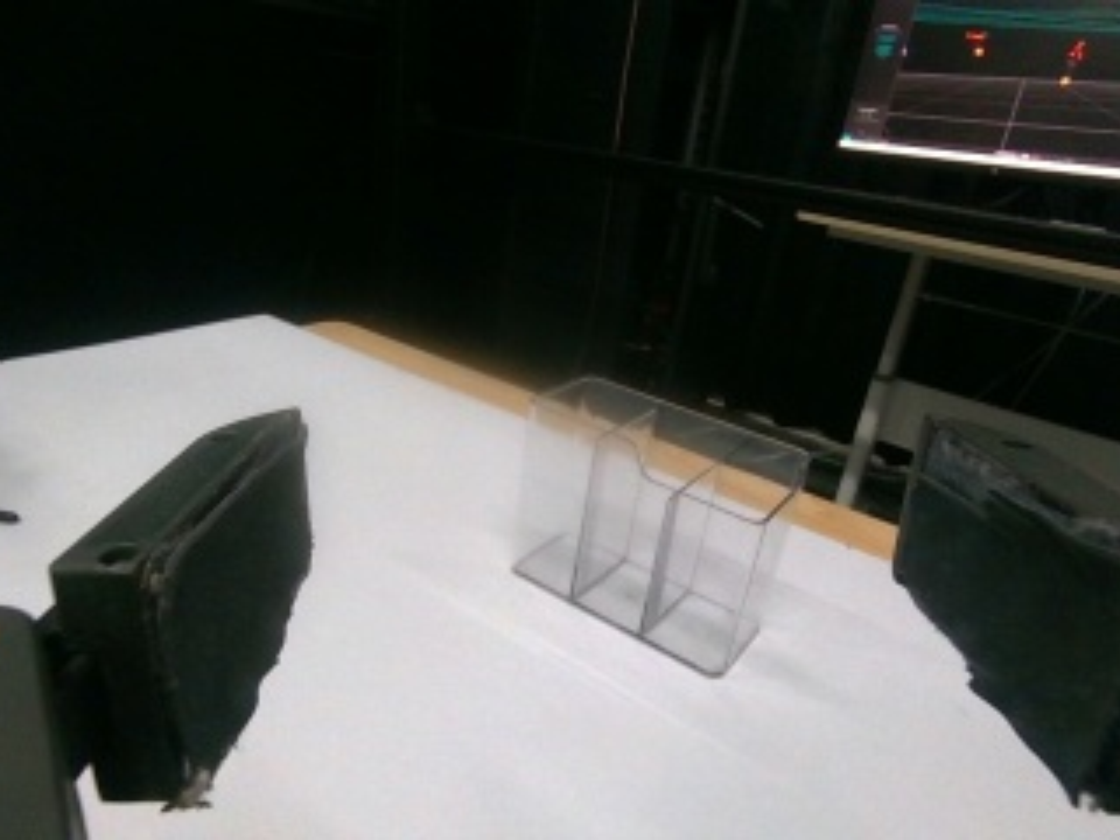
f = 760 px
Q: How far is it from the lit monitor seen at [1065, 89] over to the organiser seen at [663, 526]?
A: 147.5 centimeters
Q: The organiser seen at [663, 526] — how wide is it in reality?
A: 12.9 centimeters
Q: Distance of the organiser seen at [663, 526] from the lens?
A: 34.5 centimeters
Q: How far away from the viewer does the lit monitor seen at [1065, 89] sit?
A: 133.6 centimeters
